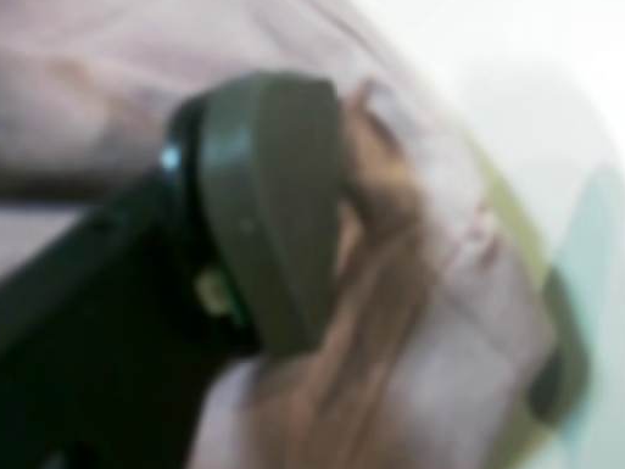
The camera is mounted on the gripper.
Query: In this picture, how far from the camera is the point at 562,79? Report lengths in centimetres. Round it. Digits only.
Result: 11
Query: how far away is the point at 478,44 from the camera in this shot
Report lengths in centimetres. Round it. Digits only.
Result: 11
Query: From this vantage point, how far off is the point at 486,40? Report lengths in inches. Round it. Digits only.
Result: 4
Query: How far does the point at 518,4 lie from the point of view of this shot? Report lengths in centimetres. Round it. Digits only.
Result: 11
